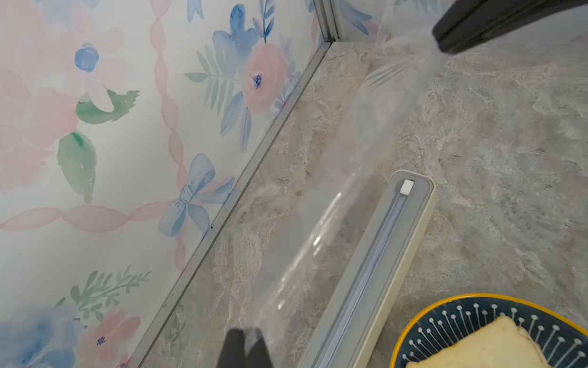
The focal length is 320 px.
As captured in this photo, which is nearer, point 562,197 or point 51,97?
point 51,97

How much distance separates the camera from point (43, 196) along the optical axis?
0.340m

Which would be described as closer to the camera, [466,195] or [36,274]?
[36,274]

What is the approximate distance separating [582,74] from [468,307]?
1.248ft

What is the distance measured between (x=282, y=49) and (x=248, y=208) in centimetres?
31.9

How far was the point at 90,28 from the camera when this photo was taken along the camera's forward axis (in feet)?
1.115

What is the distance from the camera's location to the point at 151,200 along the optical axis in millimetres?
472

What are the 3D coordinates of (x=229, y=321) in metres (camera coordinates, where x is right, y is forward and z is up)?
(-0.098, 0.478, -0.188)

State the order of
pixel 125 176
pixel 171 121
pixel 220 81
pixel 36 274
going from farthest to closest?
1. pixel 220 81
2. pixel 171 121
3. pixel 125 176
4. pixel 36 274

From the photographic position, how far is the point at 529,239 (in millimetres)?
435

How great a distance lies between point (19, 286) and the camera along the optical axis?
1.120ft

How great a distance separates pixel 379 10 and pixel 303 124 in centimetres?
29.9

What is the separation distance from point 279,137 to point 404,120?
0.225 meters

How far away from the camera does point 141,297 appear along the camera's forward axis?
19.71 inches

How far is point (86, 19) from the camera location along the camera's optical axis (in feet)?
1.094

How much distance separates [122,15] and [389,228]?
1.407 feet

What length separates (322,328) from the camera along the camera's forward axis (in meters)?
0.410

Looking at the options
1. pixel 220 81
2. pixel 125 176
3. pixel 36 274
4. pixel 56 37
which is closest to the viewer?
pixel 56 37

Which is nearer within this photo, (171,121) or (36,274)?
(36,274)

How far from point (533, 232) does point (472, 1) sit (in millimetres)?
401

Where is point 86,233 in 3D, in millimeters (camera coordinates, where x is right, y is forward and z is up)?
(-278, 396, -63)

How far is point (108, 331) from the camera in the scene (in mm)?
460

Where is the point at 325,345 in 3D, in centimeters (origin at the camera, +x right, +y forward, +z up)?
(3.2, 40.1, -17.5)
